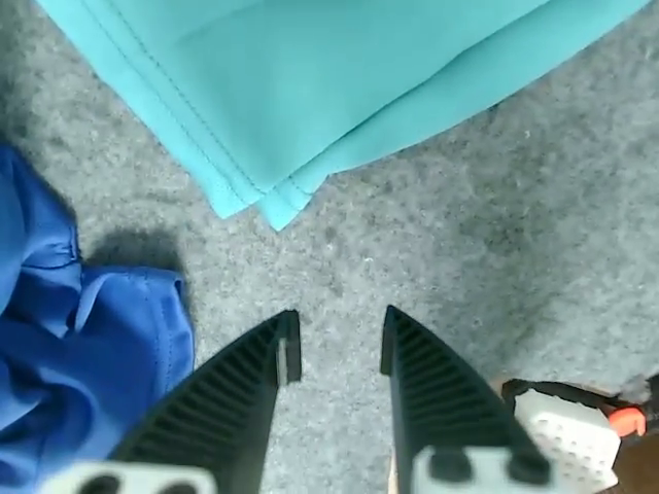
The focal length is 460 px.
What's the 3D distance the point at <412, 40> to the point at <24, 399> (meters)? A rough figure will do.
approximately 0.17 meters
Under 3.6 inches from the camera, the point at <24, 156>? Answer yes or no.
no
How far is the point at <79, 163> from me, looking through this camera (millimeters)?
approximately 163 millimeters
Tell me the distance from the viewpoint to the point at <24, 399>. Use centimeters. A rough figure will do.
approximately 15 centimeters
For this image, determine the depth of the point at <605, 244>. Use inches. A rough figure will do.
approximately 8 inches
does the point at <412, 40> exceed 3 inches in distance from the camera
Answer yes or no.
yes
